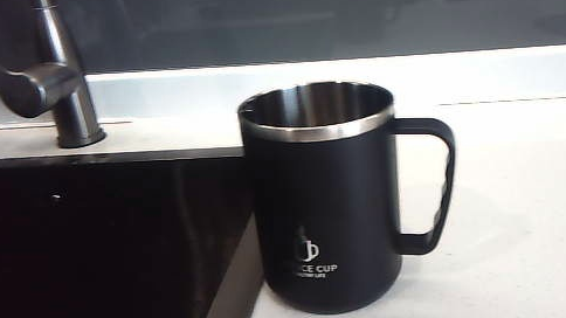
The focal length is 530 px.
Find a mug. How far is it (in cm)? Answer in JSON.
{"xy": [318, 139], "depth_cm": 24.5}
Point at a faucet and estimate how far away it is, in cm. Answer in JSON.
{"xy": [53, 85], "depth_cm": 51.1}
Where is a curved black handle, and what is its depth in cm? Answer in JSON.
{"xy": [422, 243], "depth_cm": 29.8}
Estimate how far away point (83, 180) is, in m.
0.51
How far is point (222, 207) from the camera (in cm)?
50.1
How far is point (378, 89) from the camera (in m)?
0.30
